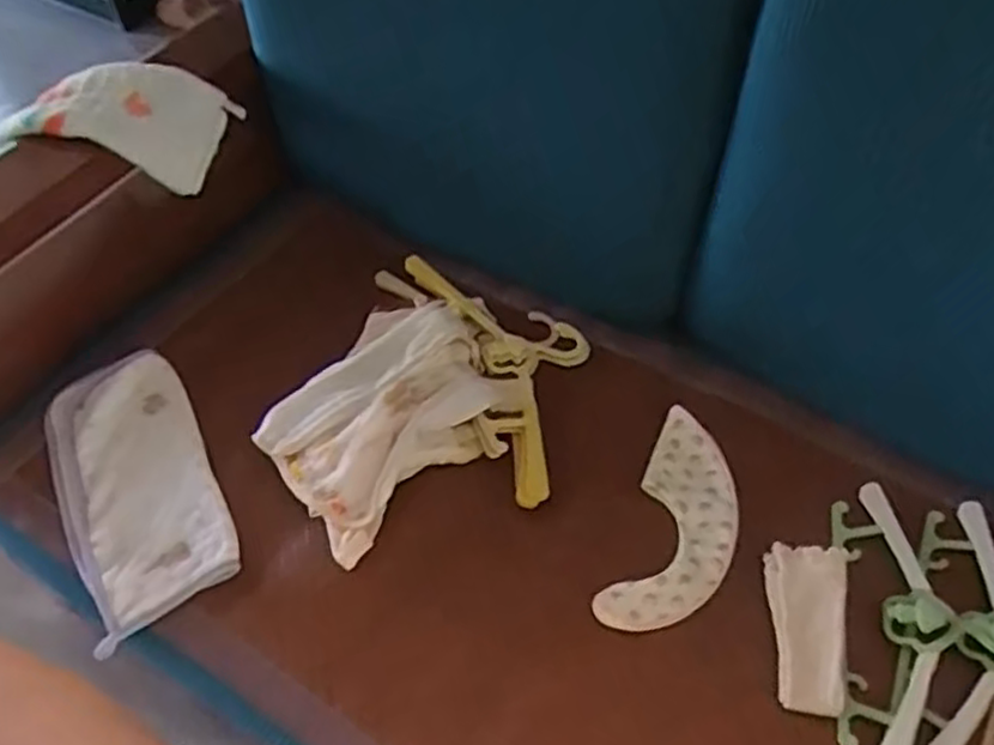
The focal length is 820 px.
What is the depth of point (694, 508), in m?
0.71
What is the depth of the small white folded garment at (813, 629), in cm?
66.7
